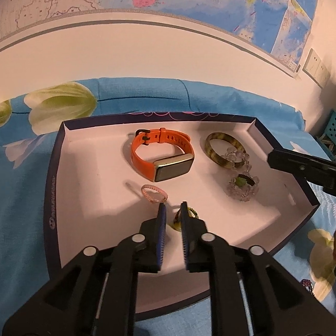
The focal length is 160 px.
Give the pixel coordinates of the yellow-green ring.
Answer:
[177,225]

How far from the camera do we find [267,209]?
160 mm

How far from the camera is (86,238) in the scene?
0.107m

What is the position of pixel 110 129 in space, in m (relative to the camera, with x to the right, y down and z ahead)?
(-0.068, -0.044, 0.173)

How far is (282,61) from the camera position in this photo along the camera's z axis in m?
0.243

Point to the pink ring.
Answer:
(154, 194)

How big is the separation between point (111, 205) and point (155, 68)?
211 mm

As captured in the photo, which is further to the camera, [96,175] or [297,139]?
[297,139]

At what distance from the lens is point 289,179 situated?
0.193 meters

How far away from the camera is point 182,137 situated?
0.586 ft

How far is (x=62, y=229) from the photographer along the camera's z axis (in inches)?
3.88

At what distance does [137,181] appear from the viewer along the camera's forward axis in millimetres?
151

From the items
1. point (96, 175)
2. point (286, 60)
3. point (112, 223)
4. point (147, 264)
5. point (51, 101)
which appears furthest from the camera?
point (286, 60)

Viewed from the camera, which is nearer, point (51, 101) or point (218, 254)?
point (218, 254)

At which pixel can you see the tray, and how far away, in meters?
(52, 207), 0.095 meters

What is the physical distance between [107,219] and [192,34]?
0.899ft

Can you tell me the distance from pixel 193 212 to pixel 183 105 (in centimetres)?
18.4

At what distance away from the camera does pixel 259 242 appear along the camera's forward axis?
0.433ft

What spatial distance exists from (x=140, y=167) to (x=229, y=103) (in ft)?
0.782

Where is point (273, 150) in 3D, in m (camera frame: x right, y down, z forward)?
(0.105, -0.017, 0.133)
